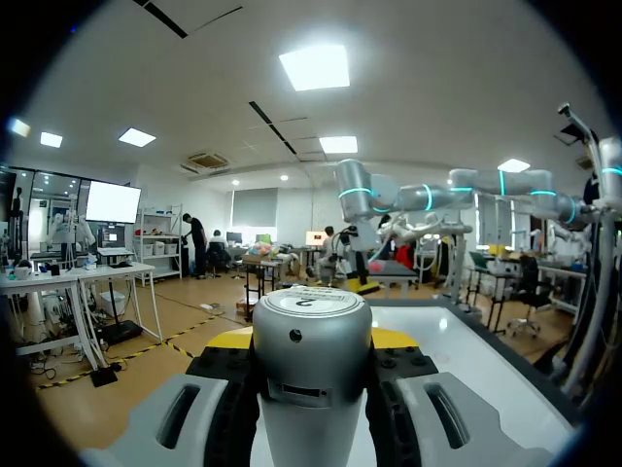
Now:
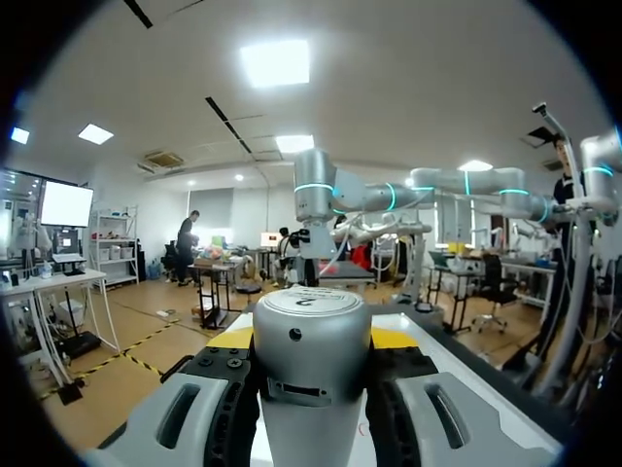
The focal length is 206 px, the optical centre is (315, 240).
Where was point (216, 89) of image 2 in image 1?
[258, 94]
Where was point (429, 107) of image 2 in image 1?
[465, 107]
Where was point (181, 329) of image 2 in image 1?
[225, 321]
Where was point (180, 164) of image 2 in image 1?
[224, 165]
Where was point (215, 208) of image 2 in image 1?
[259, 207]
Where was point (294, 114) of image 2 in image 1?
[337, 116]
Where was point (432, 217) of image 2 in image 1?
[474, 217]
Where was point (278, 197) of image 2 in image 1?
[323, 197]
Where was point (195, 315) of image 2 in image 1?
[240, 309]
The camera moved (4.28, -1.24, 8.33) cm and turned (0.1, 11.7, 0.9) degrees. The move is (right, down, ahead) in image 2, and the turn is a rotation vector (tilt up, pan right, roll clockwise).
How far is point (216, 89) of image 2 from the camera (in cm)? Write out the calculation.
In image 1: (258, 94)
Lens distortion: too large to triangulate
Estimated depth ≈ 158.5 cm
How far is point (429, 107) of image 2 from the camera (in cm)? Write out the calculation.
In image 1: (465, 107)
Lens distortion: too large to triangulate
Estimated depth ≈ 185.9 cm
